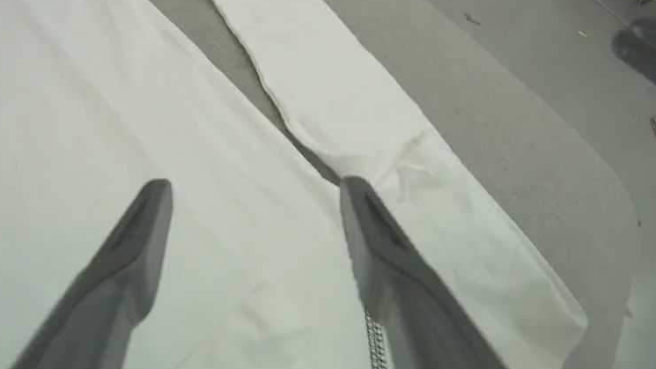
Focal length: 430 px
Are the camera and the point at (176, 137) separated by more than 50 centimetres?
No.
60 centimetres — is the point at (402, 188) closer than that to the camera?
Yes.
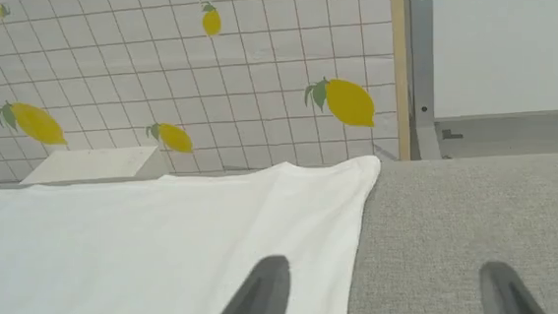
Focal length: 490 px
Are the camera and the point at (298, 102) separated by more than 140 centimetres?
No.
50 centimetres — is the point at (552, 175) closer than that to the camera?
Yes.
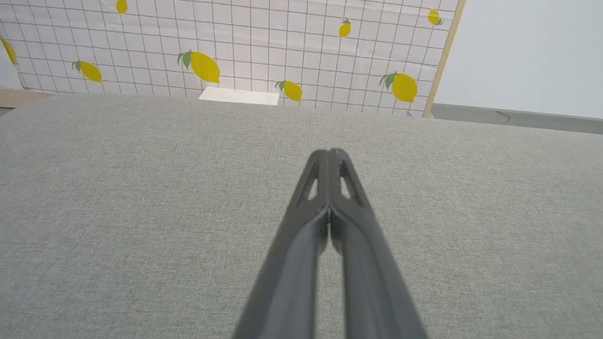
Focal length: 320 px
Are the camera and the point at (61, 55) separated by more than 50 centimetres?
Yes.
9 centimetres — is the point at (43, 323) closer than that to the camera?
No.
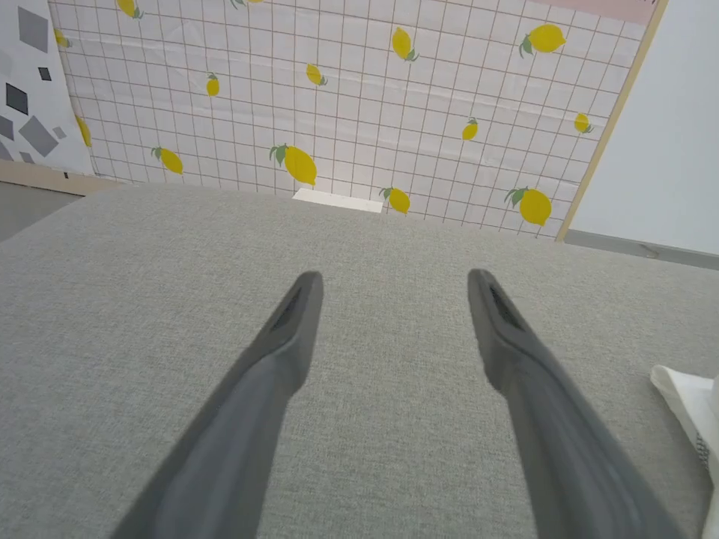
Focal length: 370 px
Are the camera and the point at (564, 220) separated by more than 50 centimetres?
Yes.
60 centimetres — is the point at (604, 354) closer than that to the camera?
Yes.
